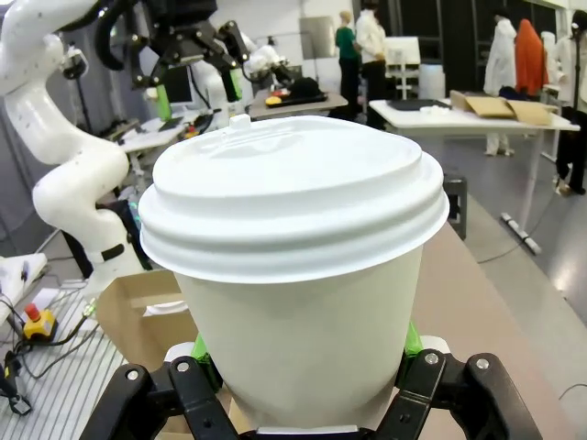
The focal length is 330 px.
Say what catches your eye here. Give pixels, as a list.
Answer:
- cup (293,276)

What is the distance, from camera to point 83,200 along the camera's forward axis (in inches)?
23.40

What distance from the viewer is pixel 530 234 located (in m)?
1.946

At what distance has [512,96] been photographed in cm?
149.9

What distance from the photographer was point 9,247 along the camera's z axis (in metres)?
2.530

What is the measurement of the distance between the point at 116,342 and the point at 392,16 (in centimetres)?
644.4

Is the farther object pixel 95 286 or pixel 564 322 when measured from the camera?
pixel 564 322

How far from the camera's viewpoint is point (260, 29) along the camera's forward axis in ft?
17.349

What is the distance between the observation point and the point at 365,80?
12.833 ft

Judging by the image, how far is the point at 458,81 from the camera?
18.002 ft

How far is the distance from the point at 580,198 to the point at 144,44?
134.06 inches

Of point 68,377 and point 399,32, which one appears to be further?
point 399,32

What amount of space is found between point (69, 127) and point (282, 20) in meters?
5.827

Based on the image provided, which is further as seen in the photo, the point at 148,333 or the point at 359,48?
the point at 359,48

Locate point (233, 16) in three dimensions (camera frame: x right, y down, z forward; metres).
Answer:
(-1.082, -3.764, 5.128)

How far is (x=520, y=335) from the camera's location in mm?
395

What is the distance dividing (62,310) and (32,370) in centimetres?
22.0

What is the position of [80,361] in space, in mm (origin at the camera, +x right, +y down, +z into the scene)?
(-509, 322, 639)
